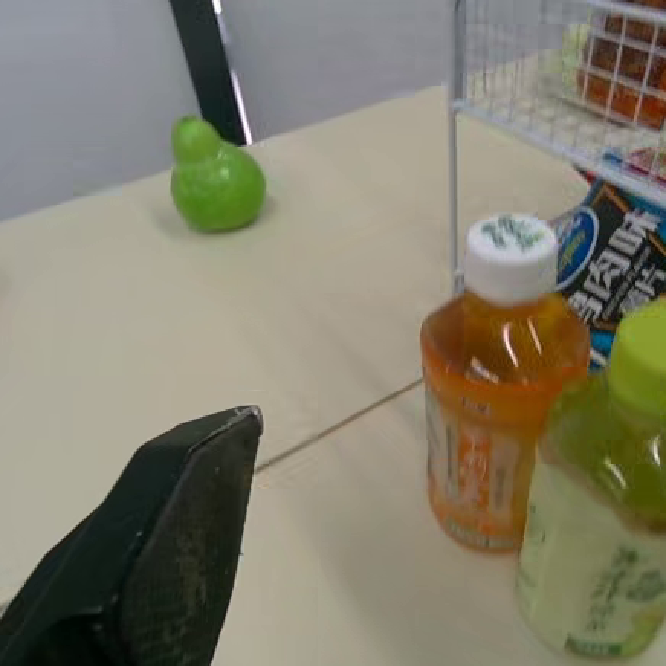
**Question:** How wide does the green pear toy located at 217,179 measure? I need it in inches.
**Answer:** 2.8 in or so.

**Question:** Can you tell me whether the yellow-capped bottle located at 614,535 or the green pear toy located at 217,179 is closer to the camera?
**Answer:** It's the yellow-capped bottle.

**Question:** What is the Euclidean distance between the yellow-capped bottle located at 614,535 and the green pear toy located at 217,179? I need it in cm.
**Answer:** Estimated: 40.1 cm.

